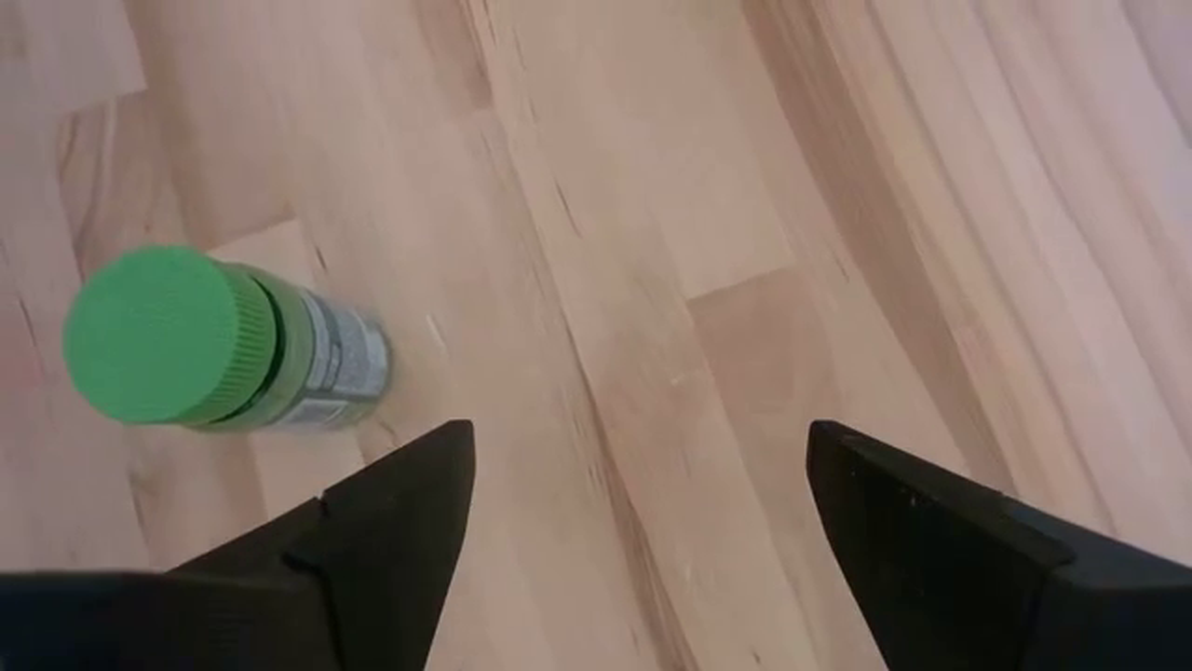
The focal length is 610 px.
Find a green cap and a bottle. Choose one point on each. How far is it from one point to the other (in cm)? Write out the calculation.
Green cap: pixel (172, 327), depth ≈ 13.9 cm
Bottle: pixel (209, 347), depth ≈ 14.0 cm
Difference across the image ≈ 1.0 cm
Depth difference = 14.0 − 13.9 = 0.1 cm
Total distance = √(difference across the image² + depth difference²) = √(1.0² + 0.1²) = 1.0 cm
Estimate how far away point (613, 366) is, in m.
0.232
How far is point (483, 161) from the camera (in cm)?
24.5
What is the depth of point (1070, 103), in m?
0.241
